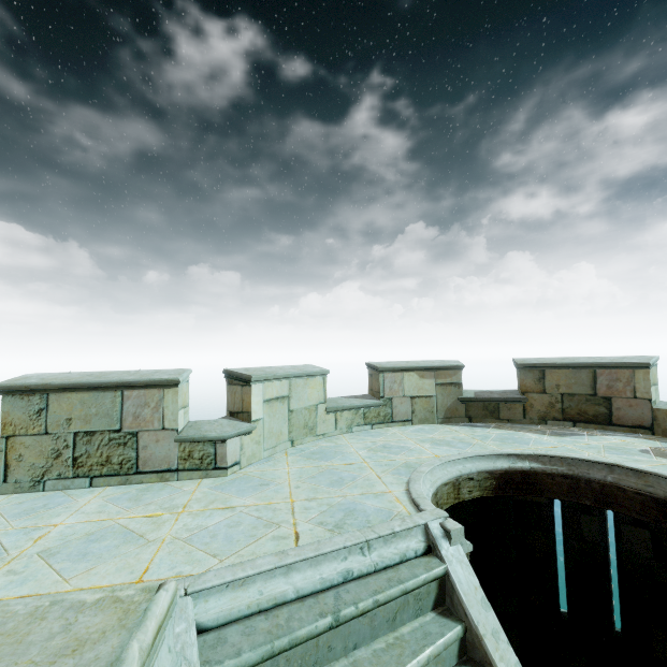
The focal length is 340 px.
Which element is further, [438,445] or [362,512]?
[438,445]

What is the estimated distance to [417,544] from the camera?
10.4 ft

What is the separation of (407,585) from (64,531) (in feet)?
11.3

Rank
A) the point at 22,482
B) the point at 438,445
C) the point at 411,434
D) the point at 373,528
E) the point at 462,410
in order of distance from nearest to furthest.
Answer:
the point at 373,528 → the point at 22,482 → the point at 438,445 → the point at 411,434 → the point at 462,410

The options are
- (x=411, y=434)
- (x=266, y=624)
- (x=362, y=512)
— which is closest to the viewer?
(x=266, y=624)

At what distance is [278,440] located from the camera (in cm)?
623

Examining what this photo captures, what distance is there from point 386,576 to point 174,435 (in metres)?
3.45

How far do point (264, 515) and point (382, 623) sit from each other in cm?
160

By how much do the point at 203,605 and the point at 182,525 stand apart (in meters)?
1.30

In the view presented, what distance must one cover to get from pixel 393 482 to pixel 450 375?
4471 millimetres

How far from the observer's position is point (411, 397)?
8.29 metres

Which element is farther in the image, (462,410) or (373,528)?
(462,410)

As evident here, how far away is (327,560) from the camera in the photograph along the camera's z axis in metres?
2.84

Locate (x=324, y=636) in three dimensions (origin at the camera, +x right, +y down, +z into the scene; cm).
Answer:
(-6, 216, 240)

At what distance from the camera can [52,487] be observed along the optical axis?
4636 millimetres

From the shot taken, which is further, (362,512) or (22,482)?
(22,482)

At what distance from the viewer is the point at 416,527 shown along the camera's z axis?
3245mm

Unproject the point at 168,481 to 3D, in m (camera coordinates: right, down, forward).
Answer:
(-2.34, 2.12, 4.85)

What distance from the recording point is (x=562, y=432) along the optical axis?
710 cm

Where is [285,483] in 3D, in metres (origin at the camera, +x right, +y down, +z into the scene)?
(-0.65, 2.07, 4.64)

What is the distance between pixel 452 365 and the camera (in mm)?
8346

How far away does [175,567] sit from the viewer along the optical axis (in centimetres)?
282

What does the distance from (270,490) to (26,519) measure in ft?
8.72
